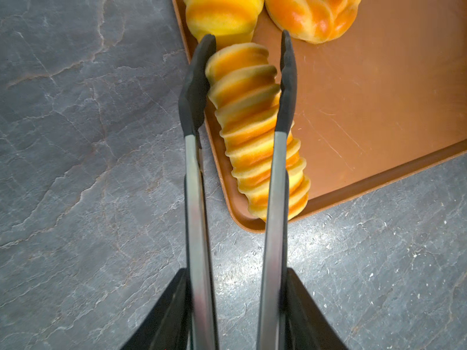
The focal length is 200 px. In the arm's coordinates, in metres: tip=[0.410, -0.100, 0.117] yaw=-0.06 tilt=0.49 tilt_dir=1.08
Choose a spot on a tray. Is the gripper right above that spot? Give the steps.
Tray: at (395, 107)
Going straight down, the gripper lands at: (210, 220)
Gap right in the picture ≈ 0.222 m
Gap up in the picture ≈ 0.117 m
Picture right, in the arm's axes = (cos(yaw), sin(yaw)) = (cos(-0.06), sin(-0.06)) = (0.998, -0.060)
Picture up, in the arm's axes = (-sin(yaw), cos(yaw)) = (0.060, 0.998)
Move = gap right × picture right + gap up × picture up = 0.222 × (0.998, -0.060) + 0.117 × (0.060, 0.998) = (0.229, 0.103) m
Target = tip + move = (0.410, -0.100) + (0.229, 0.103) = (0.639, 0.003) m
Distance to move = √(0.229² + 0.103²) = 0.251 m
Lined up (within 0.02 m)? 0.251 ≥ 0.02, so no
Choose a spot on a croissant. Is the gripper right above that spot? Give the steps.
Croissant: at (316, 21)
Going straight down, the gripper lands at: (210, 220)
Gap right in the picture ≈ 0.094 m
Gap up in the picture ≈ 0.175 m
Picture right, in the arm's axes = (cos(yaw), sin(yaw)) = (cos(-0.06), sin(-0.06)) = (0.998, -0.060)
Picture up, in the arm's axes = (-sin(yaw), cos(yaw)) = (0.060, 0.998)
Move = gap right × picture right + gap up × picture up = 0.094 × (0.998, -0.060) + 0.175 × (0.060, 0.998) = (0.104, 0.169) m
Target = tip + move = (0.410, -0.100) + (0.104, 0.169) = (0.514, 0.069) m
Distance to move = √(0.104² + 0.169²) = 0.198 m
Lined up (within 0.02 m)? 0.198 ≥ 0.02, so no
